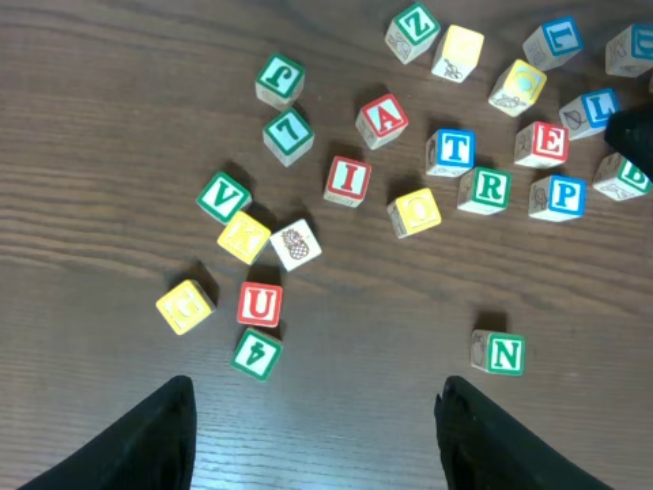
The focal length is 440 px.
An arrow in the image starts at the K-sided block @ column 557, row 204 and ends at the yellow-faced cube @ column 245, row 236. Ignoring vertical movement, which way does it point, right or left?
Answer: left
Seen from the reverse side of a transparent slide of this photo, which side of the K-sided block @ column 557, row 204 is the yellow-faced cube @ column 245, row 236 on: left or right?
Answer: right
